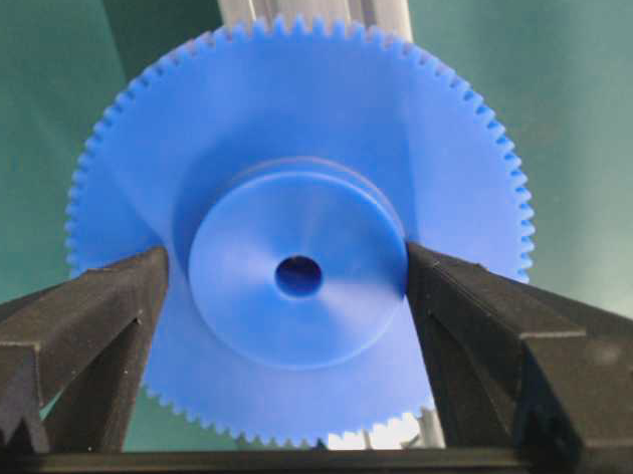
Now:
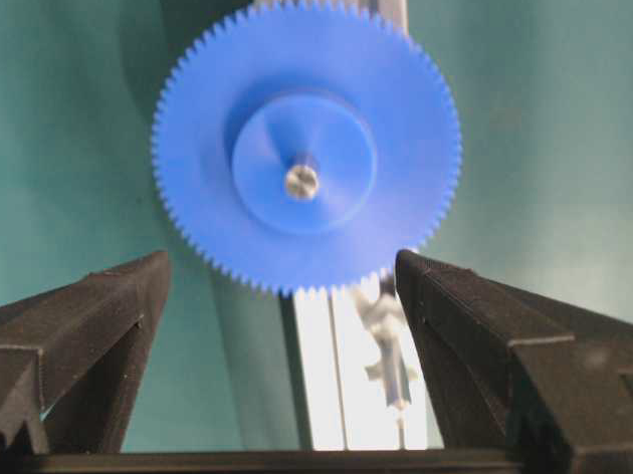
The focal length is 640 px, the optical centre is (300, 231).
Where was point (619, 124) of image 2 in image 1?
out of view
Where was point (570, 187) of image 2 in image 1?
out of view
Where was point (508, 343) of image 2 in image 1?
on the gripper
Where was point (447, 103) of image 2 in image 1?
moved
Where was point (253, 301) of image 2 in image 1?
hidden
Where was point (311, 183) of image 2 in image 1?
moved
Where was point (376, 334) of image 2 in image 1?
hidden
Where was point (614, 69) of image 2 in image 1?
out of view
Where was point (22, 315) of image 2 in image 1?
on the gripper
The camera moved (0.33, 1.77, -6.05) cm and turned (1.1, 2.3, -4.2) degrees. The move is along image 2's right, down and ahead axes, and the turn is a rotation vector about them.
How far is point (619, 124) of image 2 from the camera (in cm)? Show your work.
In image 1: out of view, so can't triangulate
Depth by eye ≈ 30.5 cm
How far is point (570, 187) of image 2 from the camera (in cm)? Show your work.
In image 1: out of view, so can't triangulate
Depth by eye ≈ 31.8 cm
